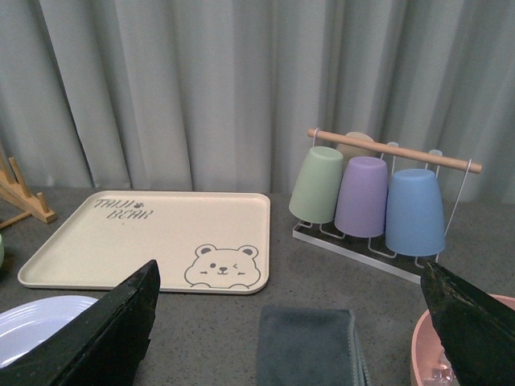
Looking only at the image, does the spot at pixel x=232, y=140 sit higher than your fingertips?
yep

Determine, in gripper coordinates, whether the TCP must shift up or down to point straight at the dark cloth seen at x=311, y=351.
down

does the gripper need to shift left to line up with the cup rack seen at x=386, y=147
nope

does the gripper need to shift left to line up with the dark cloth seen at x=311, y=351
nope

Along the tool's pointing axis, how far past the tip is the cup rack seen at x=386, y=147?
about 15.1 inches

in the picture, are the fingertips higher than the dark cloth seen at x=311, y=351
yep

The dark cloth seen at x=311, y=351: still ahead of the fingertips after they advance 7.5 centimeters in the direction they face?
yep

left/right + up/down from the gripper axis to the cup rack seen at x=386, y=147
7.3 inches right / 4.3 inches down

